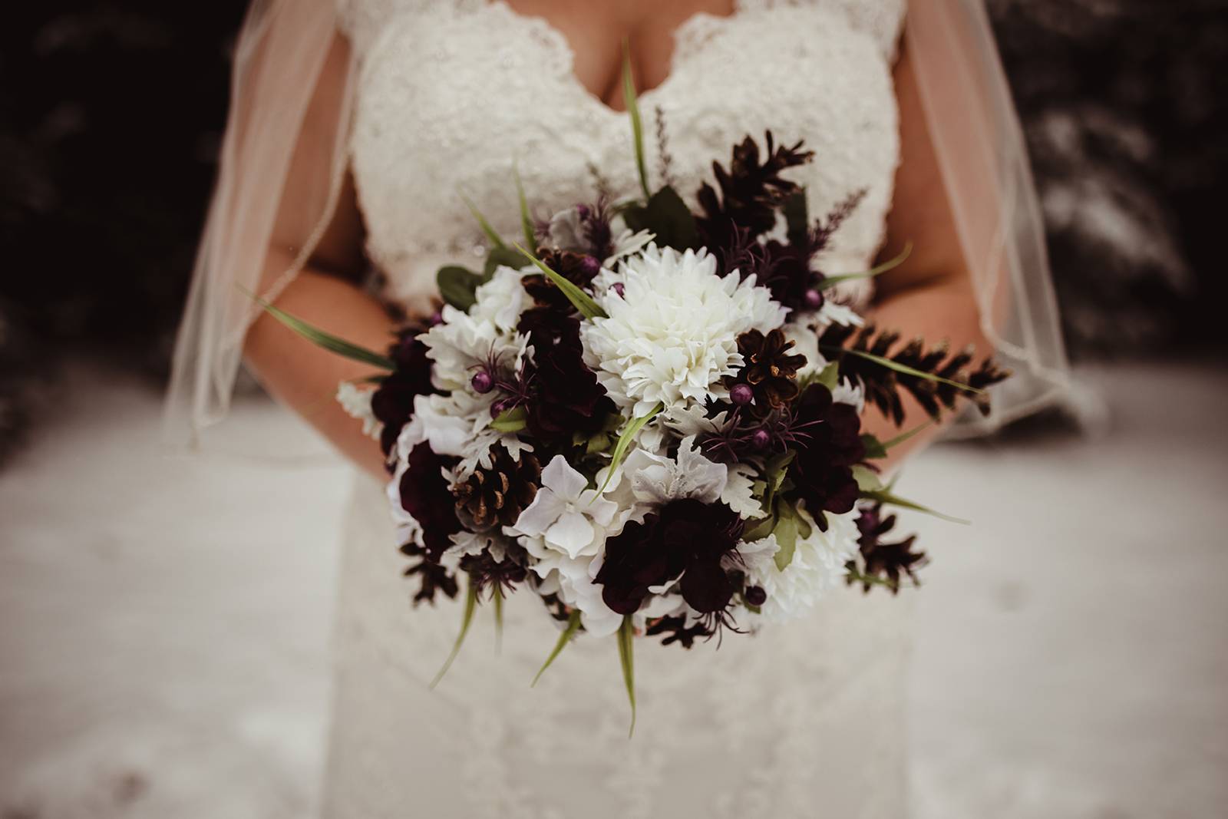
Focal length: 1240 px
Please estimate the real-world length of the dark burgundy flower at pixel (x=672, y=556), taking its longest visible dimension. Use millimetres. About 86 millimeters.
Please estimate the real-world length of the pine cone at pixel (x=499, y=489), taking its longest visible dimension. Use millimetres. About 54 millimeters.
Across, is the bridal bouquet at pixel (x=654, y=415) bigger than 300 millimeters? Yep
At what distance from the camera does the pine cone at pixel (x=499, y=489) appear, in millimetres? Its depth is about 716 millimeters.
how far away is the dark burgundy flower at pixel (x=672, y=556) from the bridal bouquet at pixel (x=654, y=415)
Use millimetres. ~82 millimeters
